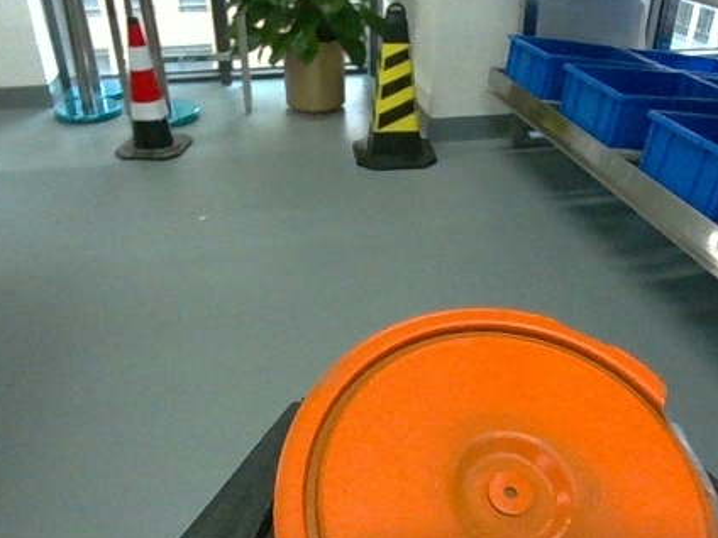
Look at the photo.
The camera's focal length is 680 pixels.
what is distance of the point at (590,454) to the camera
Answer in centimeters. approximately 7.4 centimeters
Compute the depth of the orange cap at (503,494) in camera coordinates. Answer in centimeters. approximately 6.7 centimeters
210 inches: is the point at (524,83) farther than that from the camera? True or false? false
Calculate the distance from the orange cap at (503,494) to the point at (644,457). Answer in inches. approximately 0.5 inches
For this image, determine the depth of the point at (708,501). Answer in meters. approximately 0.064 meters
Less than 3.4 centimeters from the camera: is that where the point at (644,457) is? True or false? false
